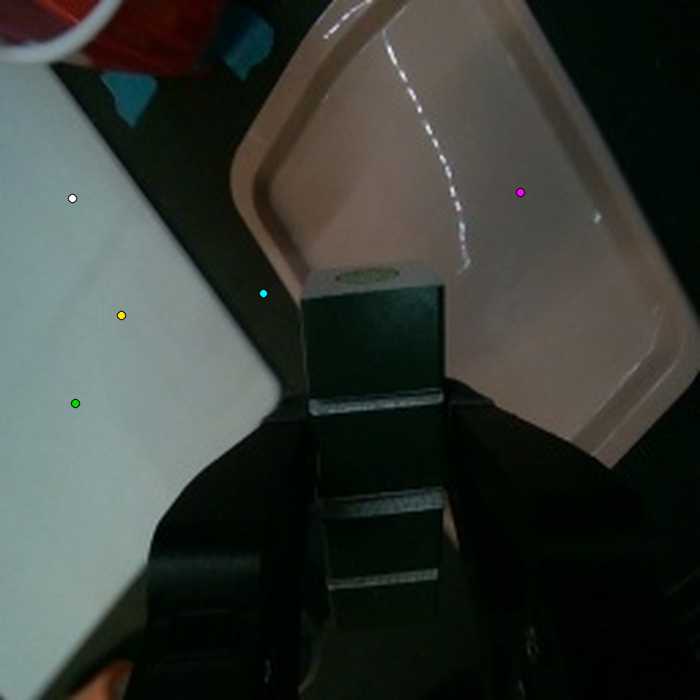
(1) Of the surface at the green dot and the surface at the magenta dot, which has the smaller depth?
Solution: surface at the magenta dot
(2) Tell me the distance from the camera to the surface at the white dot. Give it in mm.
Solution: 234
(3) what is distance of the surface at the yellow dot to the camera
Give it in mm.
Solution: 243
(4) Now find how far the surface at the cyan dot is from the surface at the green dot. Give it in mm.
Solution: 129
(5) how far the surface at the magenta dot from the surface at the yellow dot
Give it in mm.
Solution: 224
